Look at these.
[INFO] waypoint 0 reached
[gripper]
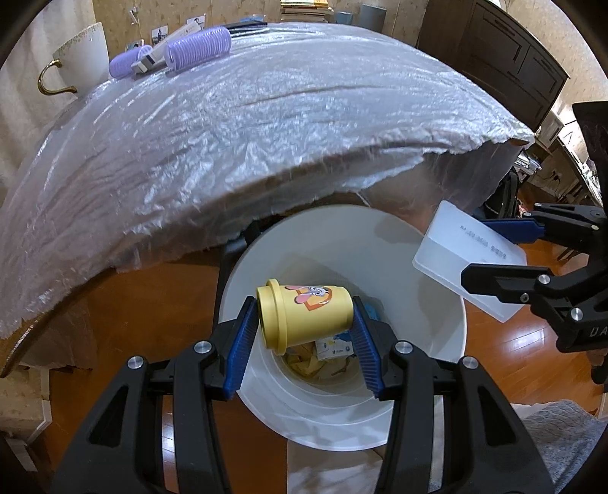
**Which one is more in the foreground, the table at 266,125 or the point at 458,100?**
The table at 266,125

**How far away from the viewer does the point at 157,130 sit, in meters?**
0.109 metres

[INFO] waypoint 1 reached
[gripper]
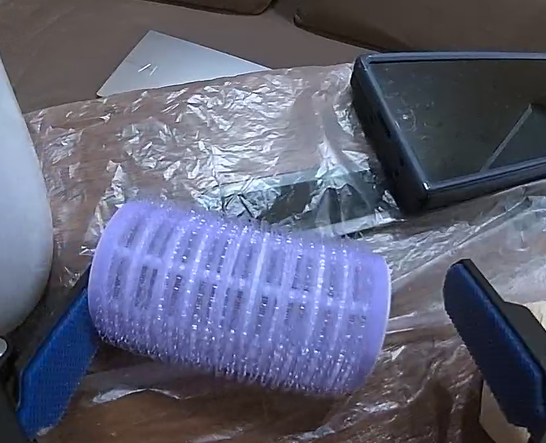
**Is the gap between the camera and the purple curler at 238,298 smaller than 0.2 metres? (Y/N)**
Y

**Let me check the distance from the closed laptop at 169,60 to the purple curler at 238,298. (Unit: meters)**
0.855 metres

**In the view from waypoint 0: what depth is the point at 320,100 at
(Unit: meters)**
0.123 metres

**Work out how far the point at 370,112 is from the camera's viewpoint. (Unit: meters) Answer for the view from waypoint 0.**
0.120 metres

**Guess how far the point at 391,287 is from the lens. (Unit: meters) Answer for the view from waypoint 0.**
0.320 metres

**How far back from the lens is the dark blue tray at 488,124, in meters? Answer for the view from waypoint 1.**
0.142 metres

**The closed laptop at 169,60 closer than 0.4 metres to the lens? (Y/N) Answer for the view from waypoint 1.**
N

